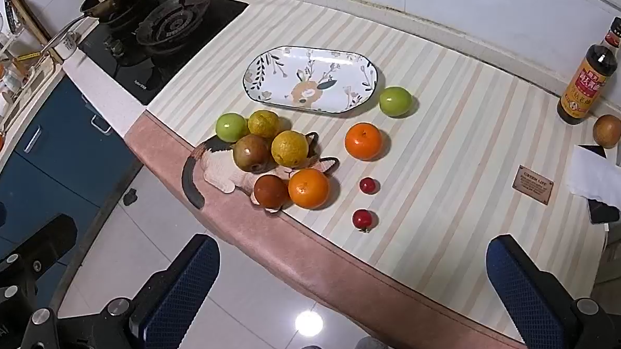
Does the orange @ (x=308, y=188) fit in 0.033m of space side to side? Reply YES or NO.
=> NO.
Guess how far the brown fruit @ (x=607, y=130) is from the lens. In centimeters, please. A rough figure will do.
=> About 48cm.
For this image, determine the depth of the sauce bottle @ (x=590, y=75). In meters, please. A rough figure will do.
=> About 0.44m.
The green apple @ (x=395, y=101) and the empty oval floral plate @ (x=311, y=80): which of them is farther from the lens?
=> The empty oval floral plate.
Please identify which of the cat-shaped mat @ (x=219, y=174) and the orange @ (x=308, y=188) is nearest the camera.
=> The orange.
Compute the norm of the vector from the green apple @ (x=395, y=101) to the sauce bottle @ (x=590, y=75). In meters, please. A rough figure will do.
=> About 0.36m.
